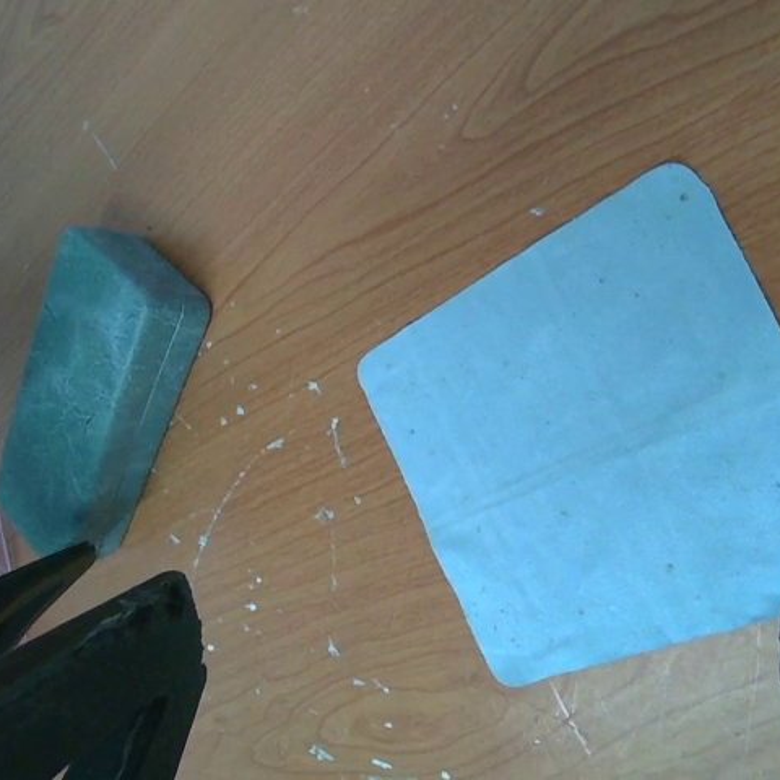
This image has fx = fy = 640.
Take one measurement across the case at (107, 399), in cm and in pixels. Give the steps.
Actual span ≈ 7.5 cm
Opposite edges: (21, 377), (172, 417)
Span in pixels = √((172 - 21)² + (417 - 377)²) = 156 px
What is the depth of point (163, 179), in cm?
28.8
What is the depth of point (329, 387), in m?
0.256
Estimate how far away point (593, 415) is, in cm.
20.5
